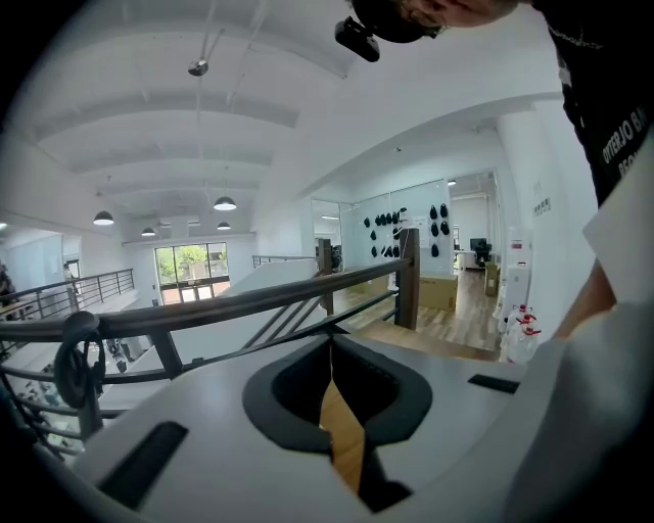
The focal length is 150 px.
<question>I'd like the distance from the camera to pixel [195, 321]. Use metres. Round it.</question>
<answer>approx. 0.4 meters</answer>
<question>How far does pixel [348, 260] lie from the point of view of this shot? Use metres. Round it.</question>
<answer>approx. 4.0 meters</answer>
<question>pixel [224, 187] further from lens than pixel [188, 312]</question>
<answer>yes</answer>
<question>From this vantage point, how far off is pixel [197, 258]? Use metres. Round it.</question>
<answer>approx. 4.8 meters</answer>
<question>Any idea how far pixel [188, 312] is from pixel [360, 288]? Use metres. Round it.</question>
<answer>approx. 3.6 meters</answer>
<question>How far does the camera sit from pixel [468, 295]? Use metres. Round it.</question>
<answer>approx. 2.5 meters</answer>
